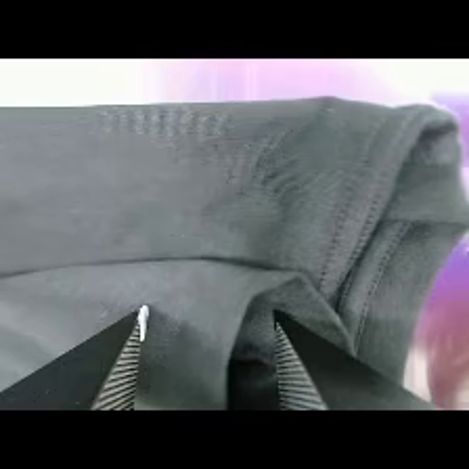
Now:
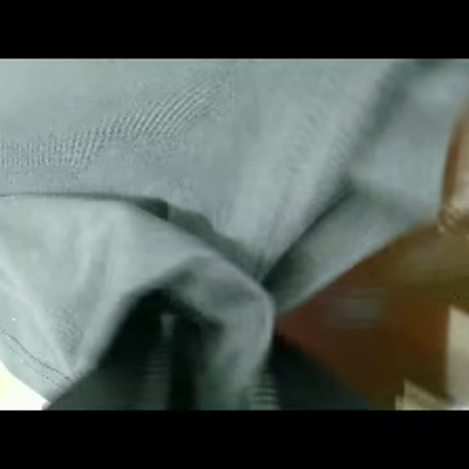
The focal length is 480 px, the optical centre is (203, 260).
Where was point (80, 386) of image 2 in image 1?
on the gripper
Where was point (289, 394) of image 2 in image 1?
on the gripper
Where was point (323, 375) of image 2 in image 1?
on the gripper
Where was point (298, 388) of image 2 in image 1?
on the gripper
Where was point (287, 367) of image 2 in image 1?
on the gripper
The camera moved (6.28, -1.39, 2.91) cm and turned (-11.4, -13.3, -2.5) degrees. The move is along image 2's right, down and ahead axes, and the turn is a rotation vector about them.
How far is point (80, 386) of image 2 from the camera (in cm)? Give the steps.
Match in image 1: it moves with the camera, so can't triangulate
Estimated depth ≈ 10.8 cm
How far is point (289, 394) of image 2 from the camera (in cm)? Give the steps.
Match in image 1: it moves with the camera, so can't triangulate
Estimated depth ≈ 10.7 cm
